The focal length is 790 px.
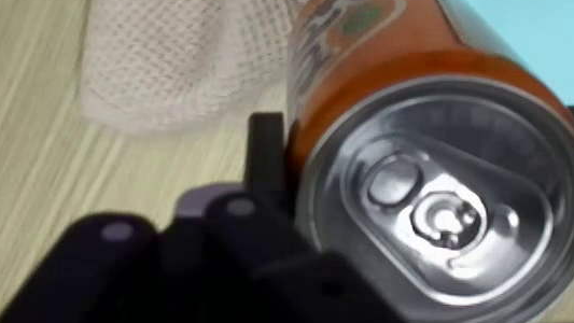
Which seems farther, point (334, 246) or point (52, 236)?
point (52, 236)

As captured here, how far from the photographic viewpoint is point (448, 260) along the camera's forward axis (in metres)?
0.148

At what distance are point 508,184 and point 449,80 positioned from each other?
22 millimetres

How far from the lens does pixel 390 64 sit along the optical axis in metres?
0.144

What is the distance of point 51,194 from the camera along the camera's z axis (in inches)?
13.56

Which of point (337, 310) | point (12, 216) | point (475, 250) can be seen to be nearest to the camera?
point (337, 310)

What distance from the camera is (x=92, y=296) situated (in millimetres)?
102

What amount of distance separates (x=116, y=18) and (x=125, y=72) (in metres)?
0.021

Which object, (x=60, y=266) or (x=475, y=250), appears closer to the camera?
(x=60, y=266)

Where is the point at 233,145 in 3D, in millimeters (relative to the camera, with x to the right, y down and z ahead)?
(-24, -7, 346)

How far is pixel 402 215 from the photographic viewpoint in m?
0.147

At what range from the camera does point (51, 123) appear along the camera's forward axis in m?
0.333

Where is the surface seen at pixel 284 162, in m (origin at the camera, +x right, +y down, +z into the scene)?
(0.000, 0.000, 0.147)

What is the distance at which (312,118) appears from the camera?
0.482 feet

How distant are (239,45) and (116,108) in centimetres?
6.2

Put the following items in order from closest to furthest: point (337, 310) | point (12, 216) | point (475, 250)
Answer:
point (337, 310)
point (475, 250)
point (12, 216)

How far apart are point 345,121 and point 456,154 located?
0.83 inches

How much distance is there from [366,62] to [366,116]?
0.013 meters

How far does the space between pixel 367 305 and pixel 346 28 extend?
0.306ft

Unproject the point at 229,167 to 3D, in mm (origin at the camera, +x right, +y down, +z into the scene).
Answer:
(-25, 2, 349)

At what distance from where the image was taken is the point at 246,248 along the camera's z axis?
0.110 m

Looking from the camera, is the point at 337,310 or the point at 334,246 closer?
the point at 337,310

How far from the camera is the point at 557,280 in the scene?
147mm
